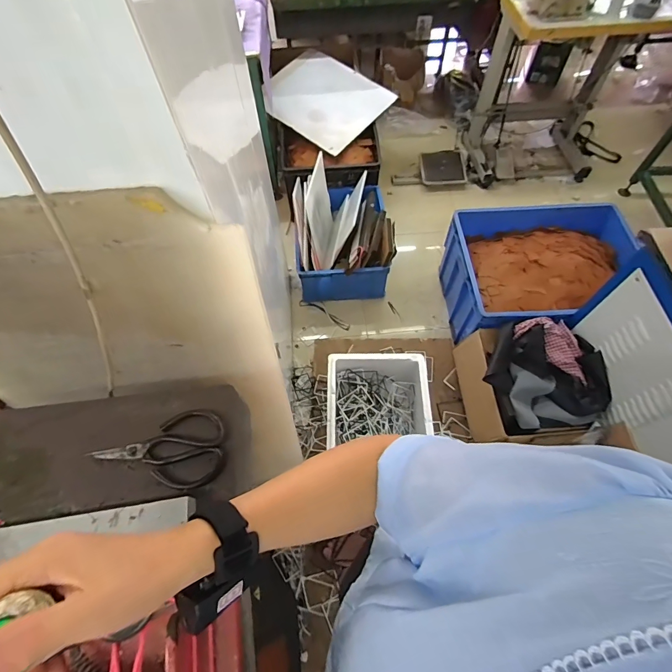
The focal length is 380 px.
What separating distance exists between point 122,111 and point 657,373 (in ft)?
4.384

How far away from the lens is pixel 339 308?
176.2 centimetres

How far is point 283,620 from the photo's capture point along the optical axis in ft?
3.092

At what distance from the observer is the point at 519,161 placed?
7.556 feet

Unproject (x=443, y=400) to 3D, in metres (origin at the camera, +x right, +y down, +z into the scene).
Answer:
(0.416, 0.251, 1.466)

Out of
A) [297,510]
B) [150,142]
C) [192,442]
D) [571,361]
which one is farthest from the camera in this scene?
[571,361]

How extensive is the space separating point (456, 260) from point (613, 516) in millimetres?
1482

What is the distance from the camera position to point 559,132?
7.384 ft

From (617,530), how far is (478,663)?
0.105 metres

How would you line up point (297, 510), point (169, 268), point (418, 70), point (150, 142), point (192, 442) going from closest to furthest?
point (297, 510)
point (150, 142)
point (192, 442)
point (169, 268)
point (418, 70)

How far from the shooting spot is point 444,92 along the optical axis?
7.735ft

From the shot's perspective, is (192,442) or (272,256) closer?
(192,442)

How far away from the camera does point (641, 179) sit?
204.6cm

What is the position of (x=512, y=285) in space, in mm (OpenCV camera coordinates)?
(705, -203, 1518)

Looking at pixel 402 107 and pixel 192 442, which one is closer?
pixel 192 442

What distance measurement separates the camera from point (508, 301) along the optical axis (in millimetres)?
1505

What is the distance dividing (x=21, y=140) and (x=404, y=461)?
1.826ft

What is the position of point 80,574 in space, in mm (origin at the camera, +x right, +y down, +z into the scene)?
(-148, 138, 219)

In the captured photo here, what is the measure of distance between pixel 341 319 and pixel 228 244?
1202mm

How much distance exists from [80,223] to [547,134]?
260.1cm

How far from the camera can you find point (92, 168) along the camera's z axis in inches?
18.68

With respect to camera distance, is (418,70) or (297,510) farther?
(418,70)

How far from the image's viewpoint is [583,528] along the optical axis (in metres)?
0.188
